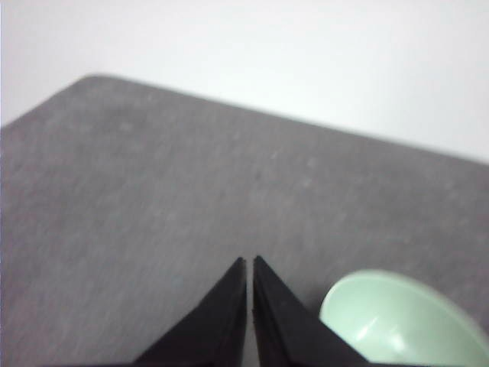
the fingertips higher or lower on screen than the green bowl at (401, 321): higher
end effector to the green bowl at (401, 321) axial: 0.14m
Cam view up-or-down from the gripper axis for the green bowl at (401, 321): down
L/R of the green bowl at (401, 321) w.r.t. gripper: right
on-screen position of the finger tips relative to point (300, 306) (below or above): above
